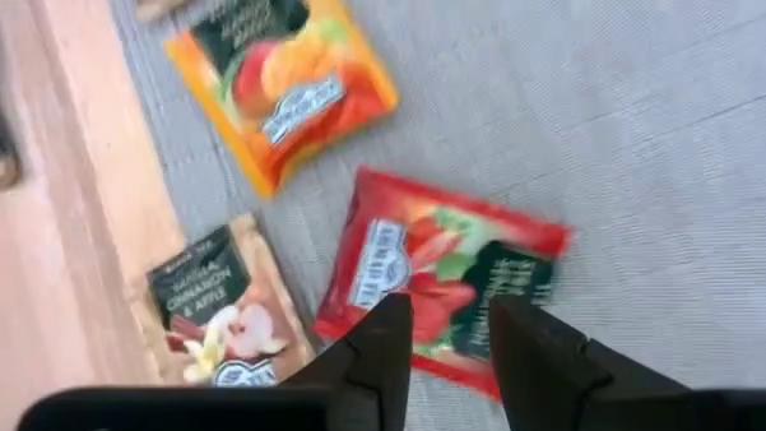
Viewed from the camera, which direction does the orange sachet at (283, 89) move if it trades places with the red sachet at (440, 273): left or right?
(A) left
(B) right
B
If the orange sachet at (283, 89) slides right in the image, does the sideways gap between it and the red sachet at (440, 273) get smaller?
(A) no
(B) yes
B
